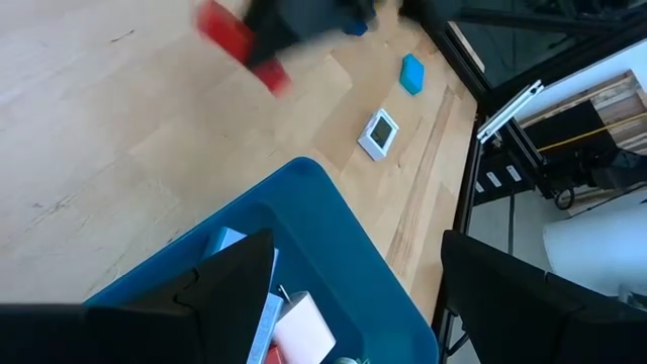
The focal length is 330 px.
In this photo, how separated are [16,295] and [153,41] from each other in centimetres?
19.4

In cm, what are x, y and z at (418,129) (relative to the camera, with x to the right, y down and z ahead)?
(13.5, -8.2, 48.2)

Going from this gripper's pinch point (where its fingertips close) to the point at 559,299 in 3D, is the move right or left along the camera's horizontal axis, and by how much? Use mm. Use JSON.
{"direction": "right", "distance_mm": 34}

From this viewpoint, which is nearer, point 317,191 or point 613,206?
point 317,191

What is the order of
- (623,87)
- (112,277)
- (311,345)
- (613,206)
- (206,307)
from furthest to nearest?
(613,206), (623,87), (311,345), (112,277), (206,307)

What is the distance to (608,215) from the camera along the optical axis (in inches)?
119.12

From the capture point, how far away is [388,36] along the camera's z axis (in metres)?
0.521

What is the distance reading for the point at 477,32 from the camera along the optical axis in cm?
64.5

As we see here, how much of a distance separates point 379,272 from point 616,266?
342.7 centimetres

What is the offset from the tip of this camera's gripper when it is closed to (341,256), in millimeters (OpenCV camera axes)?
(2, 37, 152)

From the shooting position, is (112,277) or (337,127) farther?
(337,127)

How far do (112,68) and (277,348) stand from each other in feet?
0.739

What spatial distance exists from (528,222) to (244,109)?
3.477 metres

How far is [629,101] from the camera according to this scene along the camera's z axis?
2.851 meters

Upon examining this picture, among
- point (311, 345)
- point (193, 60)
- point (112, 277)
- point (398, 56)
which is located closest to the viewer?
point (112, 277)

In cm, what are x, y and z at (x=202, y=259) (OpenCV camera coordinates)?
(-8.4, 5.0, 22.1)

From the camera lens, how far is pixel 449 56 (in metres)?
0.644

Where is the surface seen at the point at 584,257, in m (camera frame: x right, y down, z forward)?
(2.265, 0.627, 2.837)

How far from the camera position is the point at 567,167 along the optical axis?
71.2cm

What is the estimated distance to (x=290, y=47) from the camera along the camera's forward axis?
0.190 metres

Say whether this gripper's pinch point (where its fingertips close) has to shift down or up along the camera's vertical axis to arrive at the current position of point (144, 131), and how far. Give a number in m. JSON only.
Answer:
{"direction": "up", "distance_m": 0.057}

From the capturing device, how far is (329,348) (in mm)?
234

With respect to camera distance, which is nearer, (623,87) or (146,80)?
(146,80)

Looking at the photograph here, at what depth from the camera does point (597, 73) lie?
2915 mm

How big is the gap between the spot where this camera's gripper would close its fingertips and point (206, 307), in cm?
5.9

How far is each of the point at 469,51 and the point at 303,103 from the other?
1.663 feet

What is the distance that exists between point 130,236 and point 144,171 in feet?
0.148
